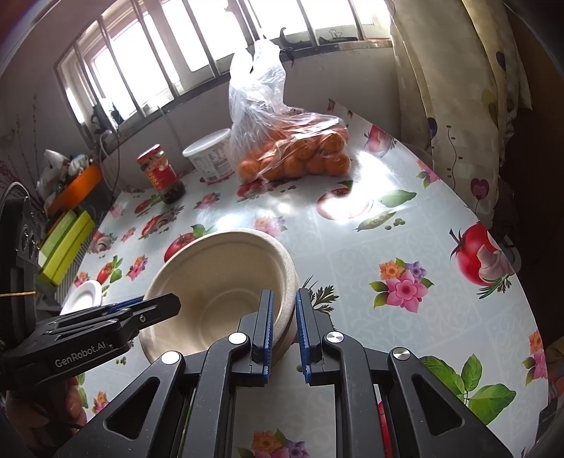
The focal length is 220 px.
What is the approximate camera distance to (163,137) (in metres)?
0.558

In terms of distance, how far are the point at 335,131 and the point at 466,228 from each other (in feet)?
0.798

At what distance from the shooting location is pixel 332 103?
0.458 m

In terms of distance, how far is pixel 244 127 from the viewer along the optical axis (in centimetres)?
33.5

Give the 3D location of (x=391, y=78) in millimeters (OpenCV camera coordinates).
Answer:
(309, -457, 427)

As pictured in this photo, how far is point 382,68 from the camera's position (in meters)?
0.413

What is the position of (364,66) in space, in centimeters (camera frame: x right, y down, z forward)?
(22.6, -47.5, 41.9)

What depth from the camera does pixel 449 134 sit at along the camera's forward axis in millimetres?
275

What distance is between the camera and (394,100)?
1.545ft

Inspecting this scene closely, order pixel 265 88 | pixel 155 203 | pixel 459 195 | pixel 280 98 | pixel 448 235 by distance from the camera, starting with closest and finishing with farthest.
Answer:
pixel 448 235 → pixel 265 88 → pixel 280 98 → pixel 459 195 → pixel 155 203

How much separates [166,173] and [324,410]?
501 millimetres

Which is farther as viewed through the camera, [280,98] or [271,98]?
[280,98]

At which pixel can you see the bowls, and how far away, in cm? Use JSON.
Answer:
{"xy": [219, 282], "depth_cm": 19.7}

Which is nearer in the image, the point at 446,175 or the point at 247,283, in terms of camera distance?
the point at 247,283

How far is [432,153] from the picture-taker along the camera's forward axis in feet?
1.058

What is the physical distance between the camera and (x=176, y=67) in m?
0.465

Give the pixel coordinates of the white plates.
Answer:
(83, 296)

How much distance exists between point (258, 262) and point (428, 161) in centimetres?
52.7

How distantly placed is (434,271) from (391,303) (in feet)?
0.181
